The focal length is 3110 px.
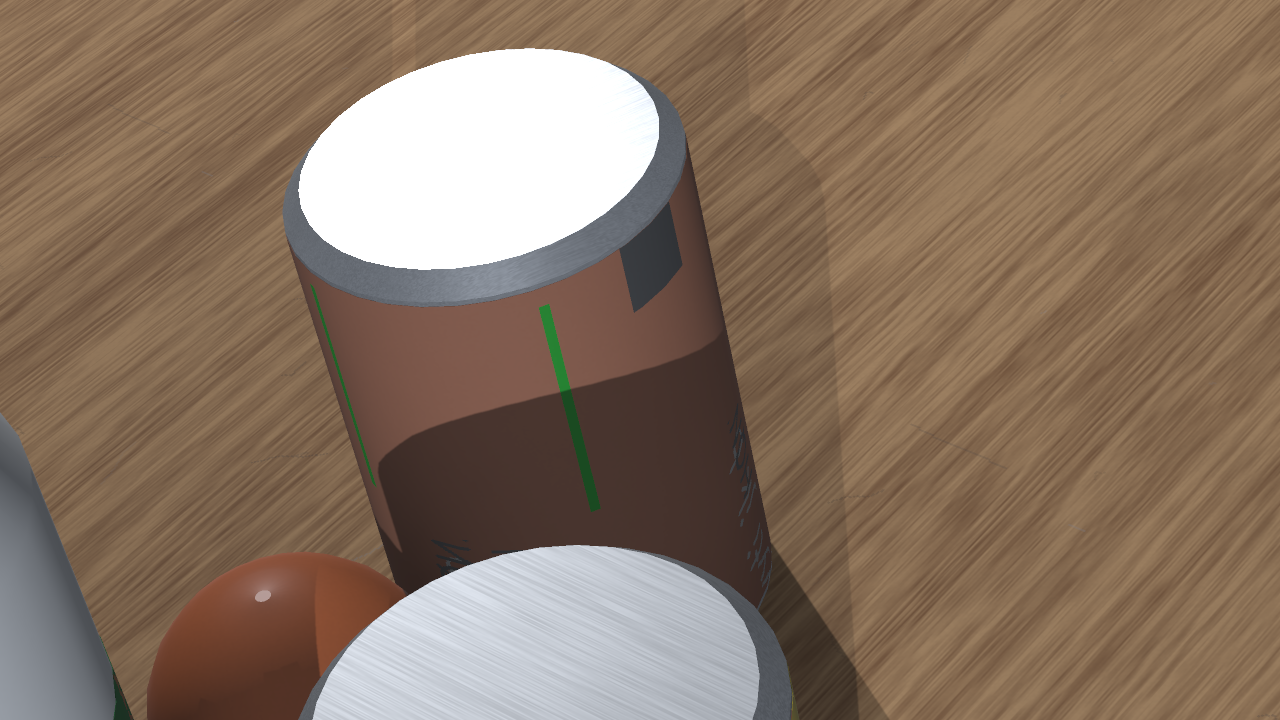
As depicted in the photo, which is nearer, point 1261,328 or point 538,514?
point 538,514

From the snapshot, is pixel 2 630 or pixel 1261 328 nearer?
pixel 2 630

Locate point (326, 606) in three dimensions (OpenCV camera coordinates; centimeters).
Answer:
(-5.6, 4.4, 55.5)

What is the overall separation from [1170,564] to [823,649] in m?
0.069

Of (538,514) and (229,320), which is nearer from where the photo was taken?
(538,514)

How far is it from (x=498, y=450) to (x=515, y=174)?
0.049m

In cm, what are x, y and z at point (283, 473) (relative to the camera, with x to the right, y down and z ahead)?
(-7.7, 2.5, 67.2)

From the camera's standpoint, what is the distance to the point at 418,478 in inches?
22.21

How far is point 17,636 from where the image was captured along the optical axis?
0.374 metres

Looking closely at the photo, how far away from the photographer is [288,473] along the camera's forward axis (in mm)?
672

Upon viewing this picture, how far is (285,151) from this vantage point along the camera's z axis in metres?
0.768

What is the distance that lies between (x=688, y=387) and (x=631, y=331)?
0.074ft

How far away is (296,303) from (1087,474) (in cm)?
19.6

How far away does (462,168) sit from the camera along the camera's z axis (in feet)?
1.819

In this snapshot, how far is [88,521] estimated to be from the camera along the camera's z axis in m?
0.672

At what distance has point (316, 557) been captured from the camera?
1.869 ft

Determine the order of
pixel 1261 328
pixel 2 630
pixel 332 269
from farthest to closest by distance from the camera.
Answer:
pixel 1261 328 → pixel 332 269 → pixel 2 630

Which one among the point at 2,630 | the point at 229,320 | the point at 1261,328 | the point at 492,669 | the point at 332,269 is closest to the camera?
the point at 2,630

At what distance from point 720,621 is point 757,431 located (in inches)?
8.00

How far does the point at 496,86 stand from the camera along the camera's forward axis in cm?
57.3

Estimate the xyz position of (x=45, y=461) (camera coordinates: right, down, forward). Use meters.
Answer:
(-0.132, 0.023, 0.690)

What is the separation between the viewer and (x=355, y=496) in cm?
66.2

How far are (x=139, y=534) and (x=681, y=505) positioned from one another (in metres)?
0.147
